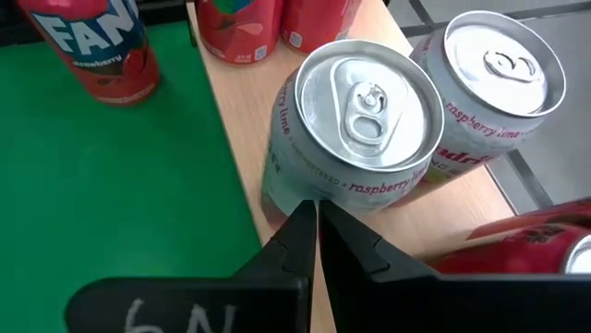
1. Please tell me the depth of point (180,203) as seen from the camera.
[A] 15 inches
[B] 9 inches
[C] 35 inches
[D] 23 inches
B
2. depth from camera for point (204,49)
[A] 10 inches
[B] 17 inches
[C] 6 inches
A
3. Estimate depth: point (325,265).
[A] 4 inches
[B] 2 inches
A
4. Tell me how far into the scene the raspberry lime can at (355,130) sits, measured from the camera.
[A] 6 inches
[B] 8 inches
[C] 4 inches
C
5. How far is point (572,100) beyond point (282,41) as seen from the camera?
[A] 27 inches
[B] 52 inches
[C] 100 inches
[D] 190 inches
B
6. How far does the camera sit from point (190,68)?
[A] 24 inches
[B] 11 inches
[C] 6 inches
B
